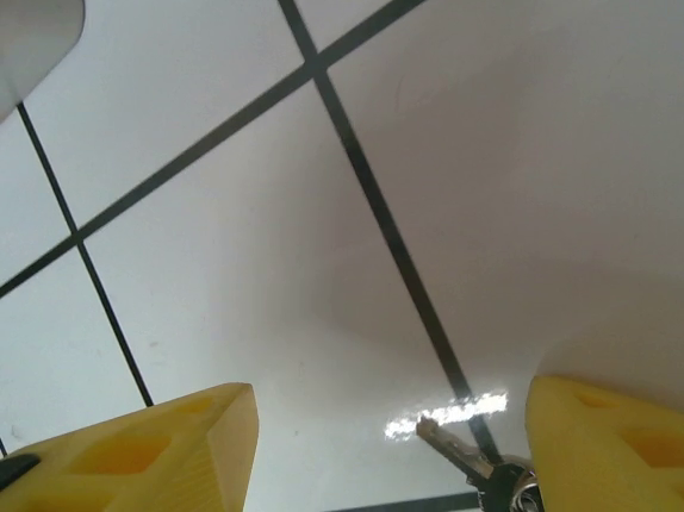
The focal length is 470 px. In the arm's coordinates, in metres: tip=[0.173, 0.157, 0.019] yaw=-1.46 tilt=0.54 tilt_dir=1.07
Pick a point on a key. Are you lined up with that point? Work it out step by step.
Key: pixel (451, 439)
Where the gripper would land: (412, 381)
Gap right in the image ≈ 0.009 m
Gap up in the image ≈ -0.012 m
Image right, in the arm's axes = (cos(yaw), sin(yaw)) = (cos(-1.46), sin(-1.46)) = (0.111, -0.994)
Image up, in the arm's axes = (-sin(yaw), cos(yaw)) = (0.994, 0.111)
Move = gap right · image right + gap up · image up = 0.009 · (0.111, -0.994) + (-0.012) · (0.994, 0.111) = (-0.011, -0.010) m
Target = tip + move = (0.173, 0.157) + (-0.011, -0.010) = (0.162, 0.147) m
Length of the move = √((-0.011)² + (-0.010)²) = 0.015 m
Lined up (within 0.02 m)? 0.015 < 0.02, so yes
